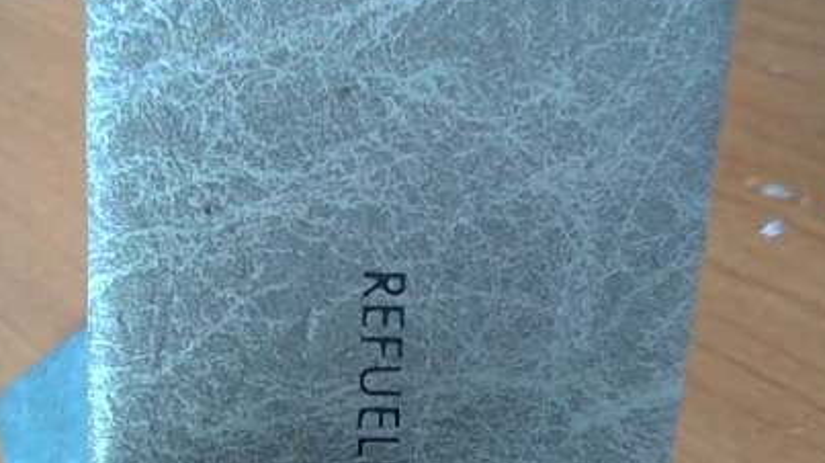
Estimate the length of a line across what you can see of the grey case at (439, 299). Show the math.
Actual span ≈ 6.0 cm
Opposite edges: (91, 299), (695, 299)
Apparent span = 695 - 91 = 604 px
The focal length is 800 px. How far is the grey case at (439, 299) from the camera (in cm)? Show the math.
Depth = focal length * actual span / apparent span = 800 * 6.0 / 604 = 7.9 cm
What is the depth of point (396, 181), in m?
0.08
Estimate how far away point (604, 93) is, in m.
0.08
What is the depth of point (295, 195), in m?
0.08
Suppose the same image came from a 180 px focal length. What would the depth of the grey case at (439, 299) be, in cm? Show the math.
Depth = focal length * actual span / apparent span = 180 * 6.0 / 604 = 1.8 cm
